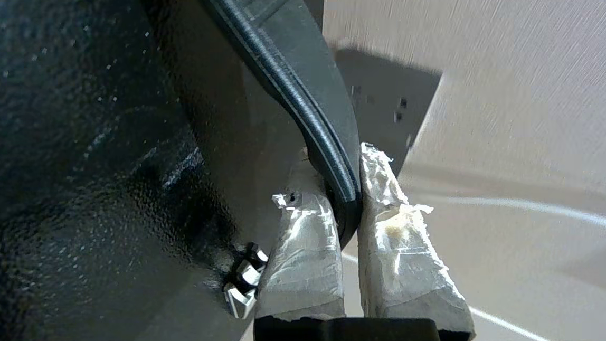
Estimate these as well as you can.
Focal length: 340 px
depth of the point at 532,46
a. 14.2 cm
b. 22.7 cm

b.

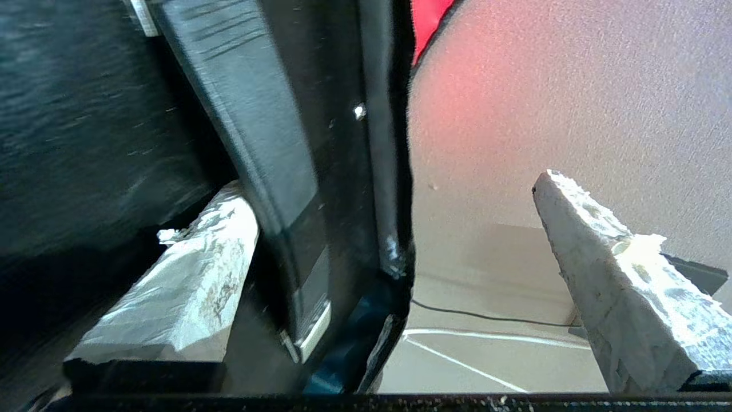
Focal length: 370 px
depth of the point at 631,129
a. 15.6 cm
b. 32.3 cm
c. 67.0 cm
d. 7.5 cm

b.

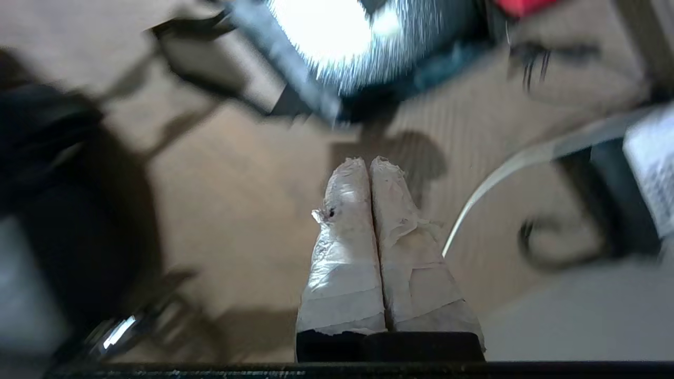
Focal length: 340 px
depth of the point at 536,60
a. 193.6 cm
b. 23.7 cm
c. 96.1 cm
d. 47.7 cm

d.

